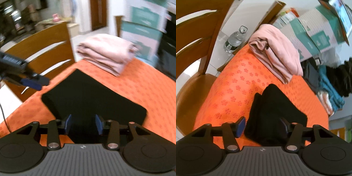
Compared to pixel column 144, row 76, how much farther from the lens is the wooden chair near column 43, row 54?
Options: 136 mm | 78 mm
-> 136 mm
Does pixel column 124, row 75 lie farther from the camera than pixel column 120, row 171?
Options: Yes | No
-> Yes
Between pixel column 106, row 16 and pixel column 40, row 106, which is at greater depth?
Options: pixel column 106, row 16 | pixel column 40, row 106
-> pixel column 106, row 16
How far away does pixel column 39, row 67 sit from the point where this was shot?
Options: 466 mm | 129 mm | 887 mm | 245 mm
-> 466 mm
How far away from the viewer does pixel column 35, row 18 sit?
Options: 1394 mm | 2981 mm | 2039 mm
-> 2981 mm
